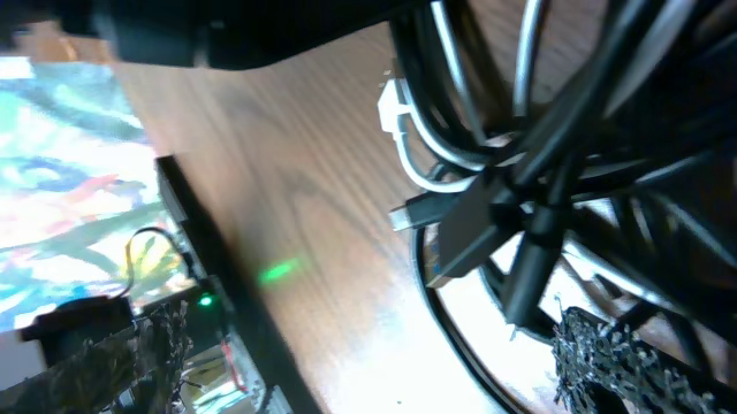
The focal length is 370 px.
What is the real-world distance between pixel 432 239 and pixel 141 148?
0.893m

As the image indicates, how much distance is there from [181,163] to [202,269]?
0.445ft

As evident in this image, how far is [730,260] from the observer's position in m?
0.081

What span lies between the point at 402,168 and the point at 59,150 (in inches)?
34.31

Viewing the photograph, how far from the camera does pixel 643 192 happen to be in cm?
8.9

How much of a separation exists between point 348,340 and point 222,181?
0.186 metres

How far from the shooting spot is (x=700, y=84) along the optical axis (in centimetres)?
7.7

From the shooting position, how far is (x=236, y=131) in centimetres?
27.7

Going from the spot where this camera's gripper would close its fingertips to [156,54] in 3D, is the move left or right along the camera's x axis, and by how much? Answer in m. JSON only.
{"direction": "left", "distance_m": 0.027}

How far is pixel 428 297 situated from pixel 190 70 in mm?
284

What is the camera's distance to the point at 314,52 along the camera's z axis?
176 mm

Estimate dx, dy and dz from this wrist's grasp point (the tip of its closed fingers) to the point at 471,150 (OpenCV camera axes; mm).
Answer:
(32, -51, 18)

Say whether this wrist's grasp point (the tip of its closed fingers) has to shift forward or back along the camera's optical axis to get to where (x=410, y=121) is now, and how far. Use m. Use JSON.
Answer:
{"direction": "forward", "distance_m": 0.047}

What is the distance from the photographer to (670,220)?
0.287 feet

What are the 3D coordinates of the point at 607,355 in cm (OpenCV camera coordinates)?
(4.8, 3.0, 7.3)

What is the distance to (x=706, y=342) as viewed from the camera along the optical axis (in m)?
0.090

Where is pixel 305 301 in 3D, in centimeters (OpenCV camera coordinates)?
(-4.2, 6.9, 26.8)

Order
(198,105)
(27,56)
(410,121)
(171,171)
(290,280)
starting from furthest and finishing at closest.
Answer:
1. (27,56)
2. (171,171)
3. (198,105)
4. (290,280)
5. (410,121)

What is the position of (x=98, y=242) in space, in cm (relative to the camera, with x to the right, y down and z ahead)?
(-69.2, 9.6, 96.1)

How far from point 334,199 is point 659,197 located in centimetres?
14.1

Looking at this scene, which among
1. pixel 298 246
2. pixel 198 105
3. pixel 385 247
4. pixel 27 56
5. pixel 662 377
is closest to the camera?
pixel 662 377

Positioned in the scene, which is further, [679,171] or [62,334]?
[62,334]

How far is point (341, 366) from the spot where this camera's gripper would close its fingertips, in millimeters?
175

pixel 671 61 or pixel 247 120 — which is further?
pixel 247 120

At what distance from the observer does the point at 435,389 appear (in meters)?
0.178

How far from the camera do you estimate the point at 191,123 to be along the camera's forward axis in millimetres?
357

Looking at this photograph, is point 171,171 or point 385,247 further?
point 171,171
